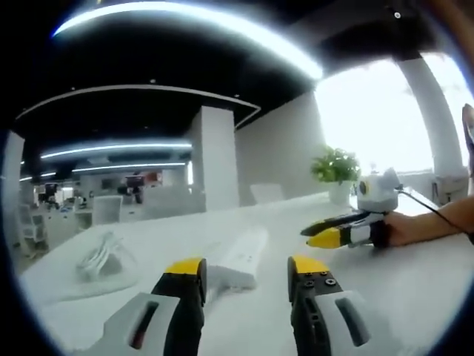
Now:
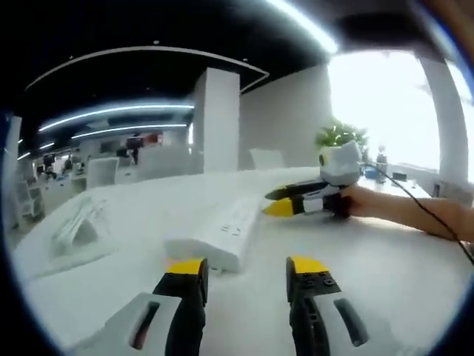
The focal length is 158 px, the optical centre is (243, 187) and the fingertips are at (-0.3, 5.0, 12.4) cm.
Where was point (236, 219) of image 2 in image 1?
[248, 248]
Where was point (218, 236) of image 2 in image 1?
[234, 262]
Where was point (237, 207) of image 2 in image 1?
[248, 238]
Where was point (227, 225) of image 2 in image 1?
[240, 253]
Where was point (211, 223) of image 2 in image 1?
[226, 253]
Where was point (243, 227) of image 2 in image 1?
[255, 254]
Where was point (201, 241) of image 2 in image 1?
[219, 266]
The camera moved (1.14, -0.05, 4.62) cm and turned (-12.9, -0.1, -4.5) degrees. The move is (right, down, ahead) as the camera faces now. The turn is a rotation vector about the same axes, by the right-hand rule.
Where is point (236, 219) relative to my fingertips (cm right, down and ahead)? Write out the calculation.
Same point in image 1: (248, 248)
Lens distortion: small
With the camera's turn undone = (248, 248) rotated by (12.9, 0.1, 4.5) degrees = (245, 210)
Disparity in x = 245 - 236 = 9 px, too small to triangulate
Depth by eye: about 21.2 cm
Right of the camera = (x - centre x) * depth / focal length = (236 - 243) * 21.2 / 158 = -0.9 cm
Down from the camera = (y - centre y) * depth / focal length = (219 - 187) * 21.2 / 158 = 4.3 cm
Offset = (right, down, depth) - fingertips = (-0.9, 4.3, 21.2) - (-0.3, 5.0, 12.4) = (-0.6, -0.7, 8.8) cm
Is that point where the fingertips would close? no
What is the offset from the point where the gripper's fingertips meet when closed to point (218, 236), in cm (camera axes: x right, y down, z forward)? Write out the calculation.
Same point in image 1: (234, 262)
Lens distortion: too large to triangulate
Depth by eye: about 16.3 cm
Right of the camera = (x - centre x) * depth / focal length = (218 - 243) * 16.3 / 158 = -2.6 cm
Down from the camera = (y - centre y) * depth / focal length = (236 - 187) * 16.3 / 158 = 5.1 cm
Offset = (right, down, depth) - fingertips = (-2.6, 5.1, 16.3) - (-0.3, 5.0, 12.4) = (-2.3, 0.1, 3.9) cm
Is that point where the fingertips would close? no
